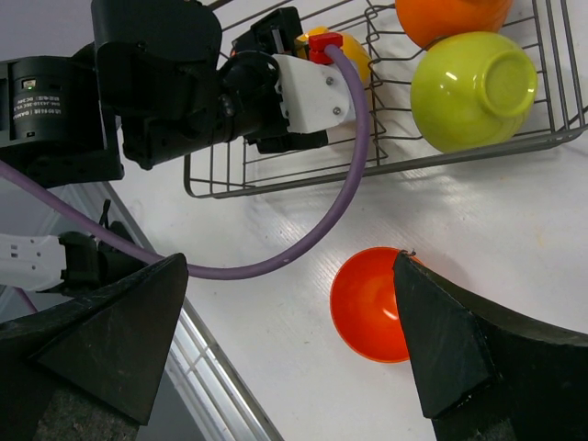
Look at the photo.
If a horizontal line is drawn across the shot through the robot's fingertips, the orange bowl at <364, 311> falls below it.
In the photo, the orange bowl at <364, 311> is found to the right of the gripper.
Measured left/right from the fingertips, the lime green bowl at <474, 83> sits 0.144 m right.
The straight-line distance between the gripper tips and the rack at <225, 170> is 0.432 m.
